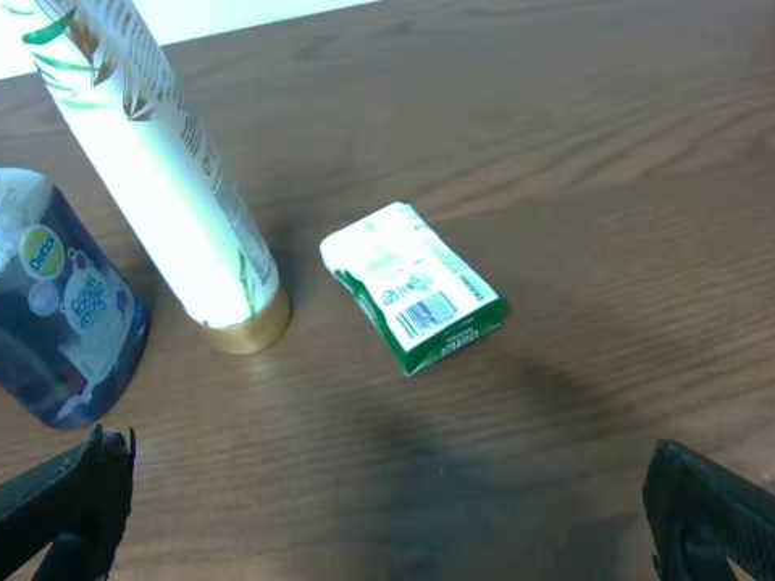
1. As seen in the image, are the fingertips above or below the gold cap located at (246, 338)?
below
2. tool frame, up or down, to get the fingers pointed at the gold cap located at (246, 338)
down
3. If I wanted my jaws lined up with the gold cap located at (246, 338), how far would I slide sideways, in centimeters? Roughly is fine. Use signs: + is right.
-7
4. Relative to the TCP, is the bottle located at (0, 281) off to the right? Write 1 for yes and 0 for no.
0
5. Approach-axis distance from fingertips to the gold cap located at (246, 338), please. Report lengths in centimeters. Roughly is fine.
15
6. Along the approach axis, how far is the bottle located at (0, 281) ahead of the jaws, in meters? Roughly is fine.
0.11
